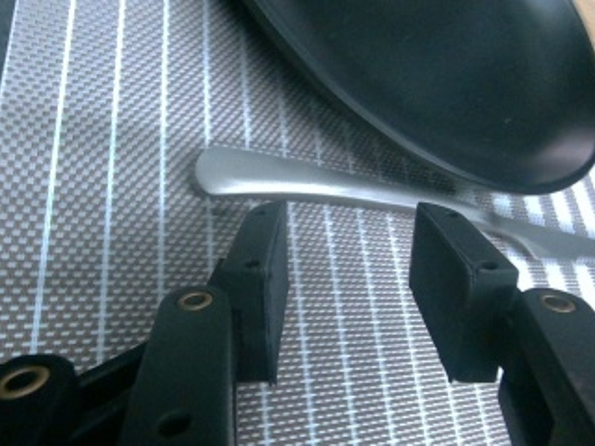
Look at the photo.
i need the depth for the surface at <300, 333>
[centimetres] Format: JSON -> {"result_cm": 11.7}
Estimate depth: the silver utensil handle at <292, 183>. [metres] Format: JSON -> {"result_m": 0.132}
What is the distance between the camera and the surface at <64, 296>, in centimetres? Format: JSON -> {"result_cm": 9.6}
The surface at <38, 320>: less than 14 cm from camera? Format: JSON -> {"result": true}
